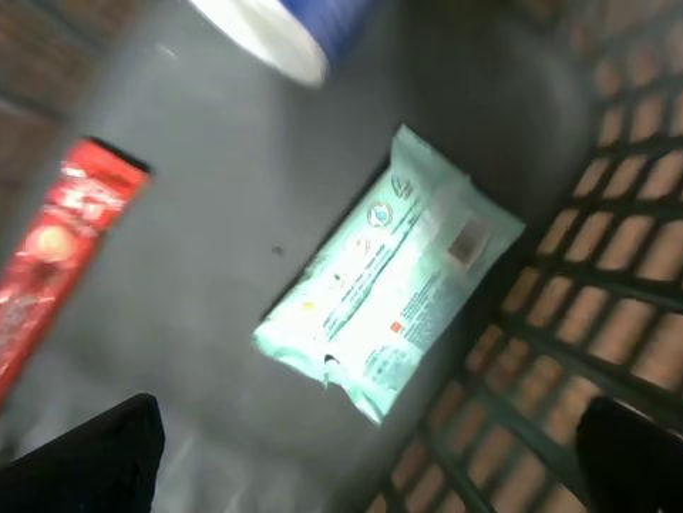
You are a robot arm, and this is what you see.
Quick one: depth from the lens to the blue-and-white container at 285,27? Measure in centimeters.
Somewhere near 18.9 centimeters.
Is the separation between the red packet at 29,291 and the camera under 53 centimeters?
yes
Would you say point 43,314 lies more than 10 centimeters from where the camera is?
yes
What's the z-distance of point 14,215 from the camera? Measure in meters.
0.232 meters or so.
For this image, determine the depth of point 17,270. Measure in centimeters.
Estimated at 23.3 centimeters.
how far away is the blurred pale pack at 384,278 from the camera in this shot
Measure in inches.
Somewhere near 9.4 inches.
